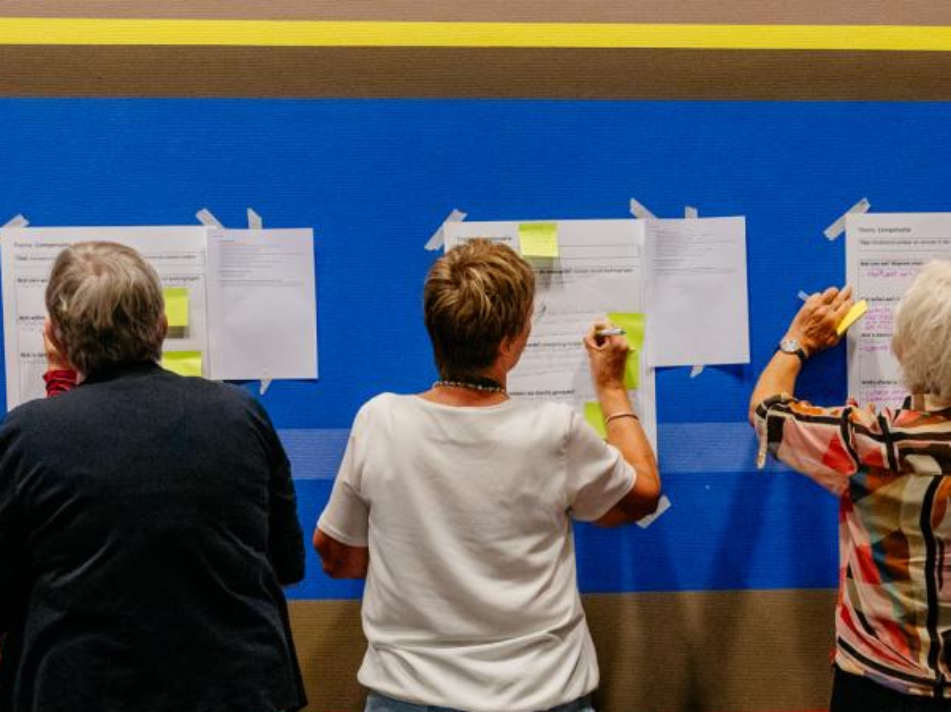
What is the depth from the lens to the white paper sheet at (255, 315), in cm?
334.0
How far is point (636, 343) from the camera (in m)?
3.449
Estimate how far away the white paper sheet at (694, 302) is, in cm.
344.5
